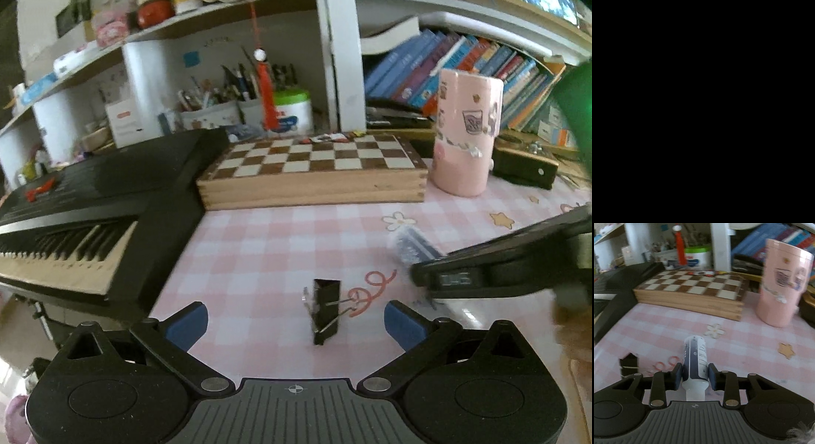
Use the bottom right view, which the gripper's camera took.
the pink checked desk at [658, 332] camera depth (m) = 0.240
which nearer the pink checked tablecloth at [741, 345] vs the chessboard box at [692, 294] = pink checked tablecloth
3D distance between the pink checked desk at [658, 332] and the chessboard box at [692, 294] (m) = 0.100
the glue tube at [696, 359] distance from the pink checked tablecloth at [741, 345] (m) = 0.108
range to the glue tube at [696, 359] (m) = 0.127
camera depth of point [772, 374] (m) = 0.167
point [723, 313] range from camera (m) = 0.248
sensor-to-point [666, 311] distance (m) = 0.285
